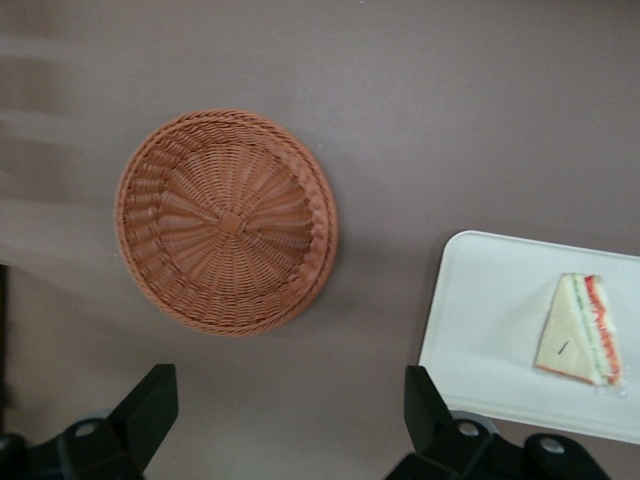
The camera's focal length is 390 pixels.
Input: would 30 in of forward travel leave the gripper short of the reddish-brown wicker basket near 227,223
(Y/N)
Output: N
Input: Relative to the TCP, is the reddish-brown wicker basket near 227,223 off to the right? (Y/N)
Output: N
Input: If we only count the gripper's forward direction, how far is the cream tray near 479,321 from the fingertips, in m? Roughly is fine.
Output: about 0.36 m
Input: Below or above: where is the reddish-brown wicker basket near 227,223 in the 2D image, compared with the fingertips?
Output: above
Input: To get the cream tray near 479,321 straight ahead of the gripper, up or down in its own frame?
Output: down
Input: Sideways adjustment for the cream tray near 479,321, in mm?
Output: 234 mm to the right
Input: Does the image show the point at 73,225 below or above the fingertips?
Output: above
